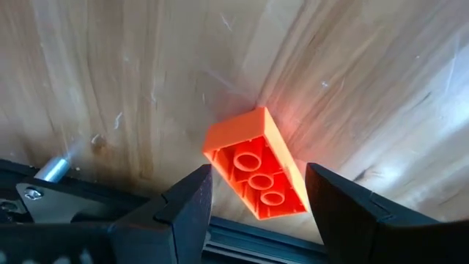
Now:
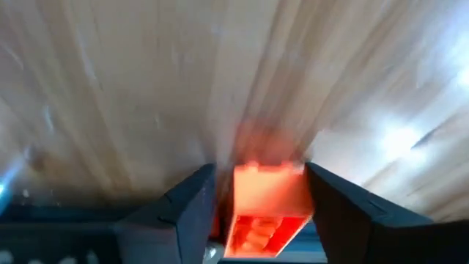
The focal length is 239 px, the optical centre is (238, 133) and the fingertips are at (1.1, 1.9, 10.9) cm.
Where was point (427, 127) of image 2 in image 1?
[361, 167]
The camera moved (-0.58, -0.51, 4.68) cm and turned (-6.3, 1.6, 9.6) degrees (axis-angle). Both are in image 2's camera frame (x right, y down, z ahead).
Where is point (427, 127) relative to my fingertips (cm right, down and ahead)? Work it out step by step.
Match in image 1: (361, 167)
Lens distortion: small
Without the rotation = (361, 167) rotated by (6.3, -1.6, -9.6) degrees = (354, 120)
Parallax in x = 354 - 427 = -73 px
Pixels from centre = 354 - 238 = 116 px
Depth = (focal length * move right - pixels from centre * move ahead) / parallax = (239 * (-0.58) - 116 * 4.68) / (-73) = (-138.62 - 542.88) / (-73) = -681.5 / (-73) = 9.3 cm
Right of the camera = (x - centre x) * depth / focal length = (427 - 238) * 9.3 / 239 = 7.4 cm
Down from the camera = (y - centre y) * depth / focal length = (127 - 133) * 9.3 / 239 = -0.2 cm
From the fingertips = (right, down, depth) - fingertips = (7.4, -0.2, 9.3) - (1.1, 1.9, 10.9) = (6.3, -2.1, -1.6) cm
Between the fingers? no
